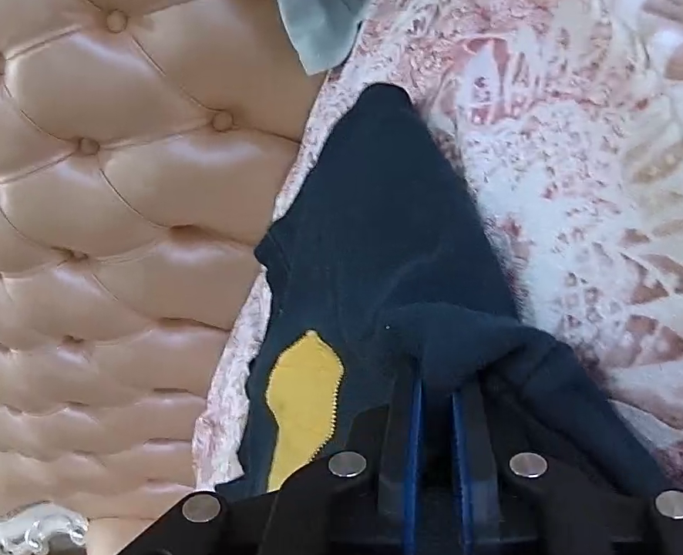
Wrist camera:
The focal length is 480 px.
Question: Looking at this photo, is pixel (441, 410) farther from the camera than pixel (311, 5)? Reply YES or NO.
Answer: NO.

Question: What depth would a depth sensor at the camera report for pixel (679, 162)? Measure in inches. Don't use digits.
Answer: Three inches.

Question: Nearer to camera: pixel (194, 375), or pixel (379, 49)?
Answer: Pixel (379, 49).

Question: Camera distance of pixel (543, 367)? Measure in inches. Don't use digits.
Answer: Four inches.

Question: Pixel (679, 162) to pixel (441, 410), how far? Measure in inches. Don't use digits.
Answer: Three inches.

